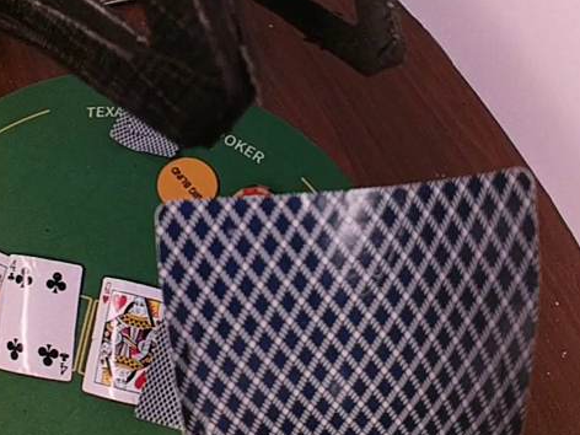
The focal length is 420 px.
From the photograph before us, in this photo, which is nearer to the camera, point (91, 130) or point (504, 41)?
point (91, 130)

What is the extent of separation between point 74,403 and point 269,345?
264 millimetres

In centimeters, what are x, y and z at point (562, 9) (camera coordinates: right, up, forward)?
(29.3, 22.7, 34.6)

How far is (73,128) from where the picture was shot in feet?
1.052

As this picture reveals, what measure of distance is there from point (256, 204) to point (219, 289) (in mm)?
14

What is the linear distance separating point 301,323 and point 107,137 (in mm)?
319

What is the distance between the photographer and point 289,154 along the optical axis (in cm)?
36.9

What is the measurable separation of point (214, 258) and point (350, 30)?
0.286ft

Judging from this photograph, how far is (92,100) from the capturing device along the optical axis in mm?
335

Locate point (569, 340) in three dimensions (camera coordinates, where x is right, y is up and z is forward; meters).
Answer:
(0.310, -0.144, 0.381)

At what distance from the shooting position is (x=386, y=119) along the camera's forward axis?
1.374 feet

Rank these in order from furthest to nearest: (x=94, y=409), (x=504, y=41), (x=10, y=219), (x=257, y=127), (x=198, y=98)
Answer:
(x=504, y=41) > (x=257, y=127) > (x=10, y=219) > (x=94, y=409) > (x=198, y=98)

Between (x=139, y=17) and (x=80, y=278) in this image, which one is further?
(x=139, y=17)

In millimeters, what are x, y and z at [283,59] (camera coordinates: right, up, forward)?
(-9, 164, 413)

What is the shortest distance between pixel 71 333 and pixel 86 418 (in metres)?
0.061

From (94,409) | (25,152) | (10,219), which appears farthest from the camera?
(25,152)

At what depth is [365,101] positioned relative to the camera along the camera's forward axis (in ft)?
1.381

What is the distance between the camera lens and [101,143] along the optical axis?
32.4cm

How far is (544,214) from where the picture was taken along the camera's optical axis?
1.440 feet

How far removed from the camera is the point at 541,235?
425 mm

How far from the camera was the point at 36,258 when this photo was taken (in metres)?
0.273

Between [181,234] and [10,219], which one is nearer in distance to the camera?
[181,234]

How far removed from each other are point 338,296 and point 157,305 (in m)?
0.255
